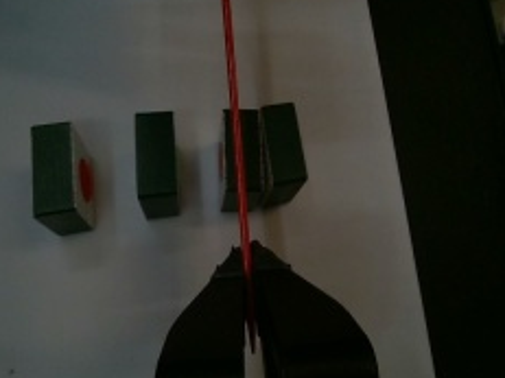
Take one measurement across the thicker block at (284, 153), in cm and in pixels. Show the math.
Physical size: about 1.9 cm
Opposite edges: (264, 155), (302, 152)
Apparent size = sqrt((302 - 264)^2 + (155 - 152)^2) = 38 px
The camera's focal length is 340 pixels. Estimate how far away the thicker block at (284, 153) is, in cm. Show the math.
Distance = focal length * physical size / apparent size = 340 * 1.9 / 38 = 17.0 cm
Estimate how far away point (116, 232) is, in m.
0.193
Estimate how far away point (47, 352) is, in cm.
17.8
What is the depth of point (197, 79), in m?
0.213
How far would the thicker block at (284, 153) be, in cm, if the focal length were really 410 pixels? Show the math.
Distance = focal length * physical size / apparent size = 410 * 1.9 / 38 = 20.5 cm
